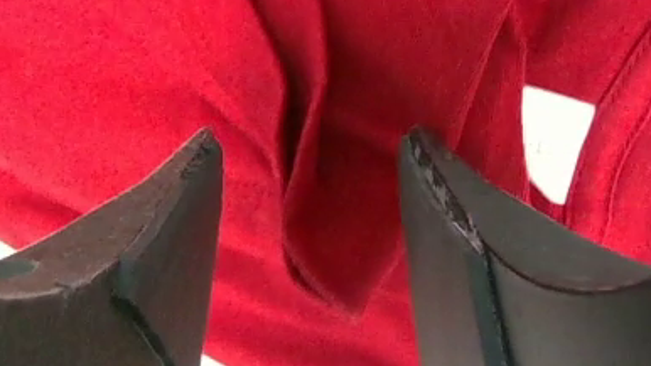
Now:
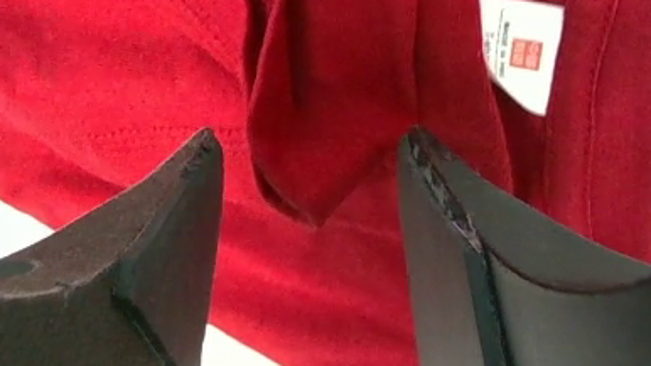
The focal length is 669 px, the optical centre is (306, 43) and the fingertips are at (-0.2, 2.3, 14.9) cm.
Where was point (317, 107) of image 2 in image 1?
[349, 190]
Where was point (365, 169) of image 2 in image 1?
[395, 248]
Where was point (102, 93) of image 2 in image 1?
[93, 139]
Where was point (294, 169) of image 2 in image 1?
[322, 252]
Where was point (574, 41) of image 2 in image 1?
[600, 142]
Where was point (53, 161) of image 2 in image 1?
[22, 188]
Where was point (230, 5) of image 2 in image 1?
[259, 76]
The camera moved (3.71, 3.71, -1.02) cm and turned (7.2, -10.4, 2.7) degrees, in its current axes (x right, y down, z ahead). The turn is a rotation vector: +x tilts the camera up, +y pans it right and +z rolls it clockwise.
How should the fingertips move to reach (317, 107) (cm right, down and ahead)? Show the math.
Same point in image 1: (349, 190)
Lens distortion: small
Without the rotation = (349, 190) rotated by (-7.2, 10.4, -2.7) degrees = (487, 282)
Disparity in y = 282 - 107 = 175 px
Pixels from centre = 282 - 43 = 239 px
Depth = (focal length * move down - pixels from centre * move ahead) / disparity = (669 * 3.71 - 239 * (-1.02)) / 175 = (2481.99 - (-243.78)) / 175 = 2725.77 / 175 = 15.6 cm
Right of the camera = (x - centre x) * depth / focal length = (317 - 306) * 15.6 / 669 = 0.3 cm
Down from the camera = (y - centre y) * depth / focal length = (107 - 43) * 15.6 / 669 = 1.5 cm
From the fingertips = (right, down, depth) - fingertips = (0.3, 1.5, 15.6) - (-0.2, 2.3, 14.9) = (0.5, -0.8, 0.7) cm
Between the fingers? maybe
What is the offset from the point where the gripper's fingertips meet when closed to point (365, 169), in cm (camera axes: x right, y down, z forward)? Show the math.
Same point in image 1: (395, 248)
Lens distortion: small
Without the rotation = (395, 248) rotated by (-7.2, 10.4, -2.7) degrees = (544, 348)
Disparity in x = 544 - 365 = 179 px
Pixels from centre = 544 - 306 = 238 px
Depth = (focal length * move right - pixels from centre * move ahead) / disparity = (669 * 3.71 - 238 * (-1.02)) / 179 = (2481.99 - (-242.76)) / 179 = 2724.75 / 179 = 15.2 cm
Right of the camera = (x - centre x) * depth / focal length = (365 - 306) * 15.2 / 669 = 1.3 cm
Down from the camera = (y - centre y) * depth / focal length = (169 - 43) * 15.2 / 669 = 2.9 cm
From the fingertips = (right, down, depth) - fingertips = (1.3, 2.9, 15.2) - (-0.2, 2.3, 14.9) = (1.5, 0.6, 0.3) cm
Between the fingers? yes
